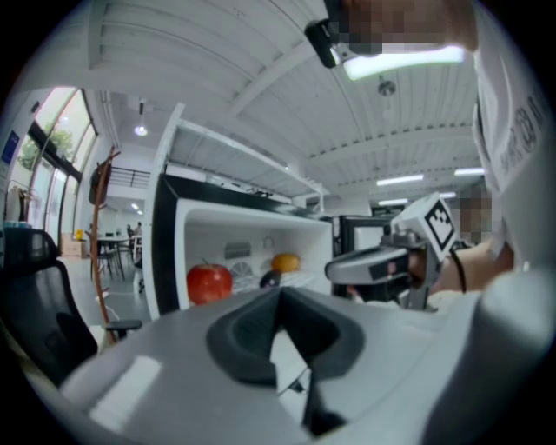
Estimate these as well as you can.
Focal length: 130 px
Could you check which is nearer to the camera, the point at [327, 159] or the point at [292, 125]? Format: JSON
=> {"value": "point at [292, 125]"}
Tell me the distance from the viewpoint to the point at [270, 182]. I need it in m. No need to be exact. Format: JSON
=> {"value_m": 1.6}
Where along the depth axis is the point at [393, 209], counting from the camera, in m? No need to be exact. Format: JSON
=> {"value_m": 5.1}
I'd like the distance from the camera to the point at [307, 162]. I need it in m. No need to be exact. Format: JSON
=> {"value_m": 2.7}
